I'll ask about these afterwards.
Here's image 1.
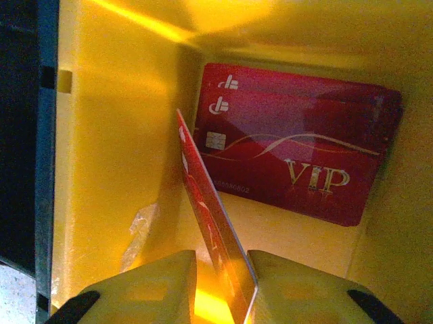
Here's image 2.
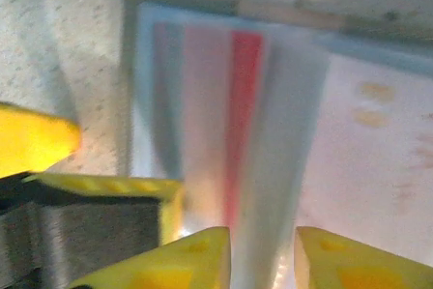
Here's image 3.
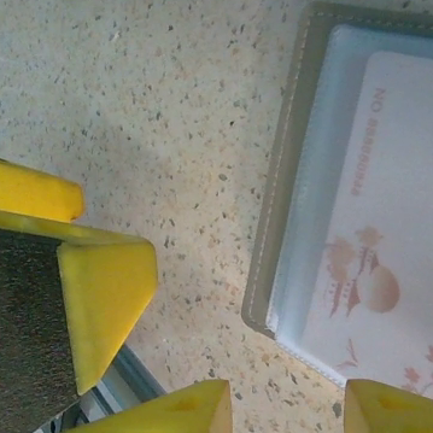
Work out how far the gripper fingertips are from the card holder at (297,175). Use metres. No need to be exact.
roughly 0.07 metres
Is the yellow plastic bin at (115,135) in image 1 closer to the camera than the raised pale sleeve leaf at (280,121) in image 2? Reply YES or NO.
YES
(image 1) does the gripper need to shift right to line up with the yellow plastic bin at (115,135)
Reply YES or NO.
NO
